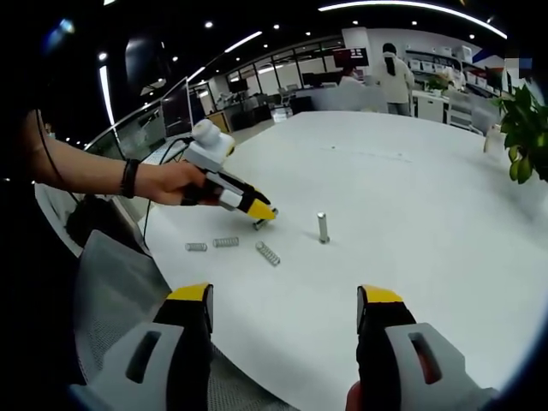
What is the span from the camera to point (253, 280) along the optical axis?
0.258m

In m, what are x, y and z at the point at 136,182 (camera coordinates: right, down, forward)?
(-0.225, -0.042, 0.214)

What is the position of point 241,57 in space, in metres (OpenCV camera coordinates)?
(-1.319, -5.092, 4.397)

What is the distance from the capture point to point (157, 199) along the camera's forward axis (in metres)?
0.242

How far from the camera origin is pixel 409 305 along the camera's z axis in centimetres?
16.3

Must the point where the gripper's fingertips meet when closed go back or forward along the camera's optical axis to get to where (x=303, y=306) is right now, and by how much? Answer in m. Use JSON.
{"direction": "forward", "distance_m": 0.084}

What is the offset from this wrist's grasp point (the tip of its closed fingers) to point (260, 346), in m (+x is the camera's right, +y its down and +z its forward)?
(-0.029, 0.107, 0.051)

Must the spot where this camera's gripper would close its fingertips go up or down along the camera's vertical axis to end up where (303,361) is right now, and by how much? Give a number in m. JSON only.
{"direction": "down", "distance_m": 0.112}

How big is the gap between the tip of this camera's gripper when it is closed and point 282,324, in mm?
109

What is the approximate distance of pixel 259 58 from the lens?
444.2 cm

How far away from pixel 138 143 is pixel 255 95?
4217 mm

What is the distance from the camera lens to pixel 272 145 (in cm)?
70.5

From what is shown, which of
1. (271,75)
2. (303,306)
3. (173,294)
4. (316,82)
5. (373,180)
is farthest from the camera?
(271,75)

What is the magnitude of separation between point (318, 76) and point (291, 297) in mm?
5704

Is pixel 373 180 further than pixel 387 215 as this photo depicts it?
Yes

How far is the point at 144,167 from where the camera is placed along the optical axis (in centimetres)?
22.1

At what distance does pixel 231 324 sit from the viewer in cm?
20.6

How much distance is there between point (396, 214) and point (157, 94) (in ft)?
22.775

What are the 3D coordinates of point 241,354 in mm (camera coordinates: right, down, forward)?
(-49, 181, 171)

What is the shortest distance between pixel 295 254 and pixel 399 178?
299mm

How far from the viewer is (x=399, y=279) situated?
19.5 centimetres

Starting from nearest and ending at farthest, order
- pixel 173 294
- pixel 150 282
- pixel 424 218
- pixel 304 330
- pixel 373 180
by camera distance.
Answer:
pixel 173 294
pixel 304 330
pixel 424 218
pixel 150 282
pixel 373 180

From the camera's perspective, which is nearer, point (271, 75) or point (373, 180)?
point (373, 180)

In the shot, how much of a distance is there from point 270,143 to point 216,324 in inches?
26.90

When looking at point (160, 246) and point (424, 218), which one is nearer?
point (424, 218)

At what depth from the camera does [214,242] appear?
330 millimetres

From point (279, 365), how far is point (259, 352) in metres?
0.031
